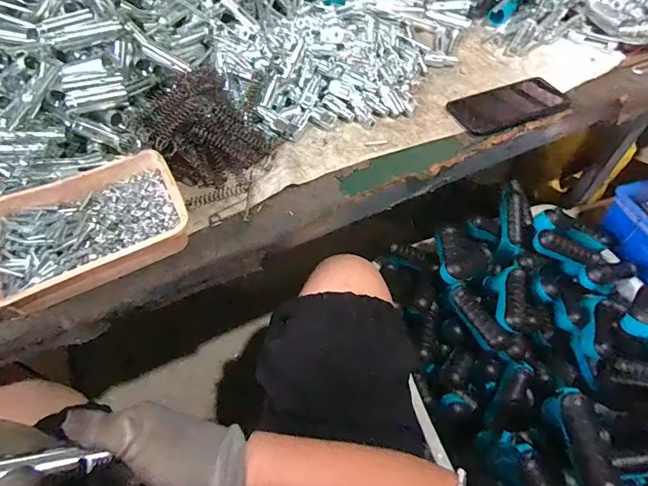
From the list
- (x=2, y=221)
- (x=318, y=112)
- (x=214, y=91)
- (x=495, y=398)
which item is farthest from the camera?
(x=495, y=398)

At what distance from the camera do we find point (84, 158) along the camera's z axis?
0.539 m

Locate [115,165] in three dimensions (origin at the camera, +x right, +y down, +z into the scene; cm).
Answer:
(-25.4, -9.5, 50.6)

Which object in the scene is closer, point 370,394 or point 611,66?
point 370,394

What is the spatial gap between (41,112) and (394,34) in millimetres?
530

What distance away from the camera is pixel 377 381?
0.564m

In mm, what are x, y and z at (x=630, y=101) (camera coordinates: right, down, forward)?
(467, -218, 642)

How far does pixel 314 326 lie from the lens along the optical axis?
567mm

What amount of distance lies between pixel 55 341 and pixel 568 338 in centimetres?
72.3

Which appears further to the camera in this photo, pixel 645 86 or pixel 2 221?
pixel 645 86

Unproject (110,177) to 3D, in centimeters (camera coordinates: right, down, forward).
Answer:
(-26.0, -8.1, 50.7)

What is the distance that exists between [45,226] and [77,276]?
97 mm

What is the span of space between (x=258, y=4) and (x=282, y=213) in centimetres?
38.3

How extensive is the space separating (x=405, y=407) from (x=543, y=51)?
596 mm

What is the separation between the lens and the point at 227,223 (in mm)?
497

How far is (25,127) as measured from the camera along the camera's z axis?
0.530m

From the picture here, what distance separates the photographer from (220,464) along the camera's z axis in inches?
13.53

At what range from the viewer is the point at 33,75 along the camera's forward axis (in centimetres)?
54.3

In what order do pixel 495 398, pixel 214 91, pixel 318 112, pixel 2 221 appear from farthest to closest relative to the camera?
pixel 495 398
pixel 318 112
pixel 214 91
pixel 2 221

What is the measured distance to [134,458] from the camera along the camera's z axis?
0.327 m

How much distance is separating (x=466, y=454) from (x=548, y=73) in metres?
0.587

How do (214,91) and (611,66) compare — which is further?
(611,66)

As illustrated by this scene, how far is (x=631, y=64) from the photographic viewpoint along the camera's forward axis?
26.34 inches
